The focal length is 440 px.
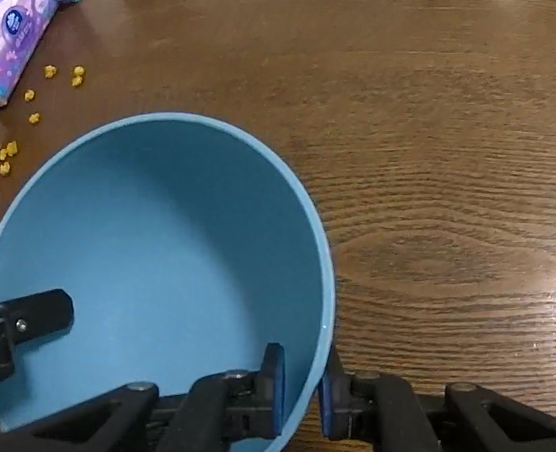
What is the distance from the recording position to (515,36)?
24.7 centimetres

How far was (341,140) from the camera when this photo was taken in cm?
24.1

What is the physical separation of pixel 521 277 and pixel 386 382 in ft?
0.428

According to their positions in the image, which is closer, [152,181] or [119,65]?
[152,181]

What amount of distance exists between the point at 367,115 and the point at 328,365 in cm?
16.8

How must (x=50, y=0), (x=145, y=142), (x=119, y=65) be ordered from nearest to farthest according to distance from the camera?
(x=145, y=142) < (x=119, y=65) < (x=50, y=0)

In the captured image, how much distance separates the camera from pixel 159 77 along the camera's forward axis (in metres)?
0.300

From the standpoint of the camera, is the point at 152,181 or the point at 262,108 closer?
the point at 152,181

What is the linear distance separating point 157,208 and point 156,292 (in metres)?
0.036

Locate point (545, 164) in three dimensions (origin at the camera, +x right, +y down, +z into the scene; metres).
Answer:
(0.144, -0.035, 0.208)

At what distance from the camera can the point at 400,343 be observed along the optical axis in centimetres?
19.0

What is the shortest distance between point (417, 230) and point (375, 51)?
0.127 m

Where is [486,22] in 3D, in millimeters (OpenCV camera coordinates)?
(140, -141, 257)

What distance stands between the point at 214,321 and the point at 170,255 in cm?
3.4

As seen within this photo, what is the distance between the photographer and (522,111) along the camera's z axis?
0.733 feet

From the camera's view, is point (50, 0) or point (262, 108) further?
point (50, 0)

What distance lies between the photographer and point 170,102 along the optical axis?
28.7 centimetres

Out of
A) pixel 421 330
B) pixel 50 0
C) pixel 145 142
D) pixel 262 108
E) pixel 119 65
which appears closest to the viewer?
pixel 145 142

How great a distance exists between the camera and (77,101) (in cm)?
31.6

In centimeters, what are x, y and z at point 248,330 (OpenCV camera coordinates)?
(-1.2, 4.1, 17.1)

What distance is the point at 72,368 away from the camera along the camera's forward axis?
167 mm

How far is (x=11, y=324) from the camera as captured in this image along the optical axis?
0.440 feet

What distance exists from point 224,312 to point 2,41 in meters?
0.340
